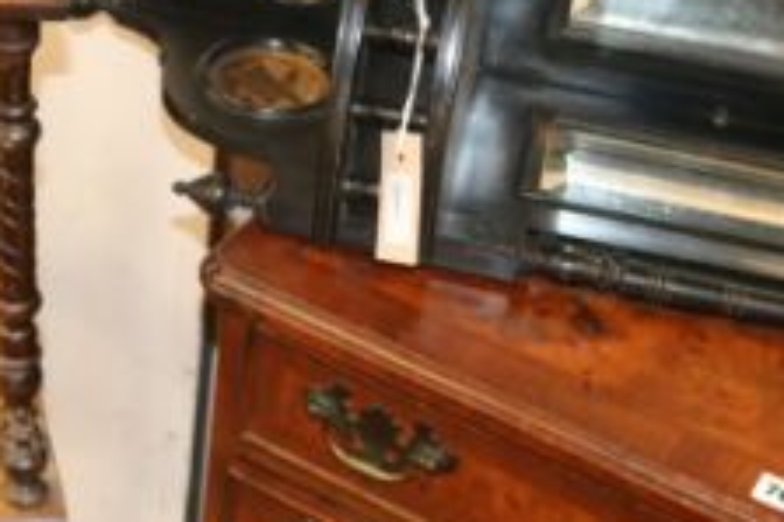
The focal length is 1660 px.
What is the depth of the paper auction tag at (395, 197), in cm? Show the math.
Endpoints: (402, 130), (396, 265)
True size ≈ 9.5 cm
Size in the image = sqrt((402 - 396)^2 + (265 - 130)^2) = 135 px
Distance from the camera = focal length * true size / size in the image = 1660 * 9.5 / 135 = 116.8 cm
